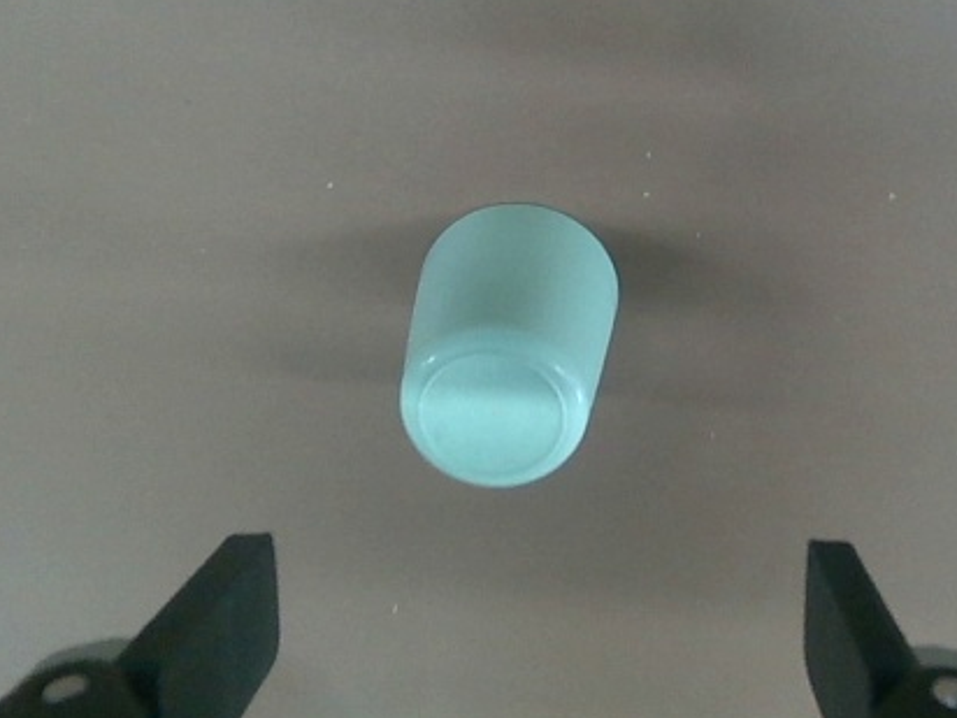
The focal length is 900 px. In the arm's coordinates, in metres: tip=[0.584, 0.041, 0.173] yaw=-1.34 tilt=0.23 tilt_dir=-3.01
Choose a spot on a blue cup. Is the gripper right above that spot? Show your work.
Blue cup: at (519, 286)
Going straight down, the gripper lands at: (584, 241)
Error right in the image ≈ -0.020 m
Error up in the image ≈ -0.001 m
Image right, in the arm's axes = (cos(yaw), sin(yaw)) = (cos(-1.34), sin(-1.34)) = (0.229, -0.973)
Image up, in the arm's axes = (-sin(yaw), cos(yaw)) = (0.973, 0.229)
Move = error right × image right + error up × image up = -0.020 × (0.229, -0.973) + (-0.001) × (0.973, 0.229) = (-0.006, 0.019) m
Target = tip + move = (0.584, 0.041) + (-0.006, 0.019) = (0.578, 0.060) m
Length of the move = √((-0.006)² + 0.019²) = 0.01992 m
Lined up (within 0.02 m)? 0.01992 < 0.02, so yes
